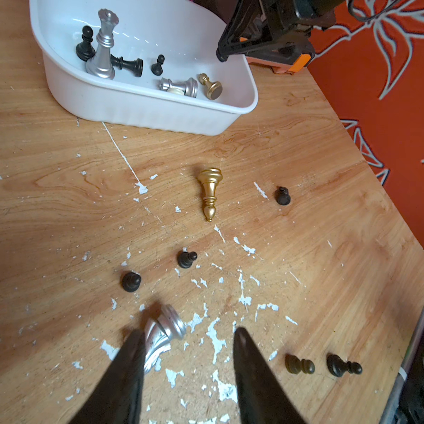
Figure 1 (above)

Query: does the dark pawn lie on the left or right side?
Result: left
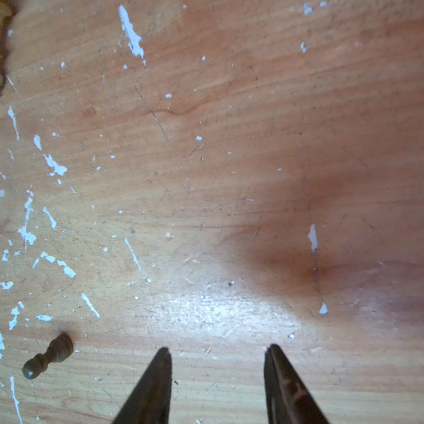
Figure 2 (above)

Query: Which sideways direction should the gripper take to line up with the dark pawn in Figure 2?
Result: left
